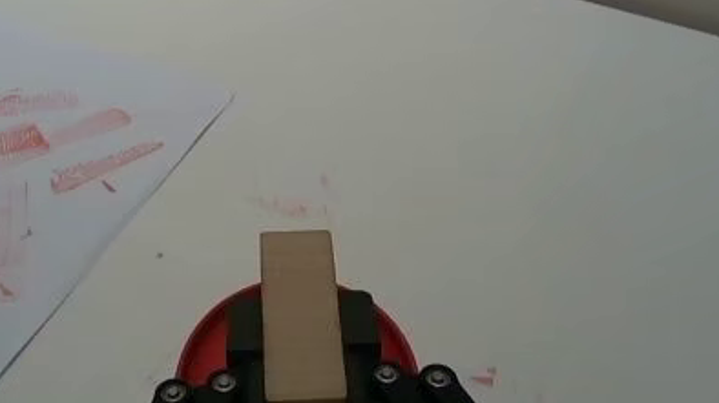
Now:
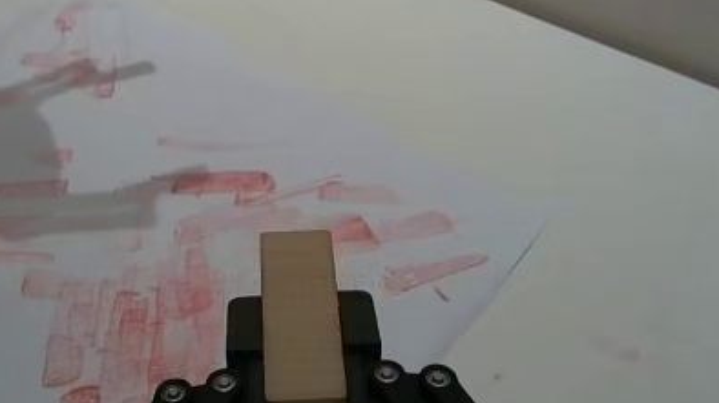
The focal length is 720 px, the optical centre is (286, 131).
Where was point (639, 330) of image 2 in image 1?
[307, 186]
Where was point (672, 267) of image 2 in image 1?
[347, 122]
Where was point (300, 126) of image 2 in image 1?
out of view
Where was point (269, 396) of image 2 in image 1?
on the gripper
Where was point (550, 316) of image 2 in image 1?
[220, 188]
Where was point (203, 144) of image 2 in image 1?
out of view
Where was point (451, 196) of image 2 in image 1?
[133, 90]
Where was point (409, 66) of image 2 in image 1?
out of view
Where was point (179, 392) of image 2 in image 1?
on the gripper
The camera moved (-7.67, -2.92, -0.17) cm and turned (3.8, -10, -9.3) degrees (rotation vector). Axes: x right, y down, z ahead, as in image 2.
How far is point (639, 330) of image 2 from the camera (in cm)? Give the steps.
Same point in image 1: (307, 186)
Lens distortion: small
Corrected for the turn = (307, 186) rotated by (-3.8, 10, 9.3) degrees = (421, 249)
Shift in x = 421 - 639 = -218 px
Pixels from centre = 421 - 286 = 135 px
Depth = (focal length · move right - pixels from centre · move ahead) / shift = (720 · (-7.67) - 135 · (-0.17)) / (-218) = (-5522.4 - (-22.95)) / (-218) = -5499.45 / (-218) = 25.2 cm
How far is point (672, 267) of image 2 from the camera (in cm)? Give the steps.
Same point in image 1: (347, 122)
Lens distortion: small
Corrected for the turn = (347, 122) rotated by (-3.8, 10, 9.3) degrees = (473, 191)
Shift in x = 473 - 672 = -199 px
Pixels from centre = 473 - 286 = 187 px
Depth = (focal length · move right - pixels from centre · move ahead) / shift = (720 · (-7.67) - 187 · (-0.17)) / (-199) = (-5522.4 - (-31.79)) / (-199) = -5490.61 / (-199) = 27.6 cm
